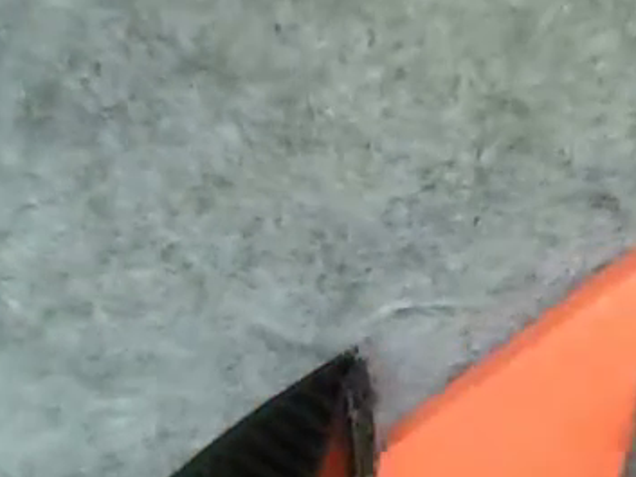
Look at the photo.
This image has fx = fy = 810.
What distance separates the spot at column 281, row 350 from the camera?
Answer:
about 12.0 centimeters
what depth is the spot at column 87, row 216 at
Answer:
about 11.9 centimeters
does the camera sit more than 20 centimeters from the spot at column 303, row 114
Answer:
no
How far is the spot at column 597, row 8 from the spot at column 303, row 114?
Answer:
about 4.3 centimeters
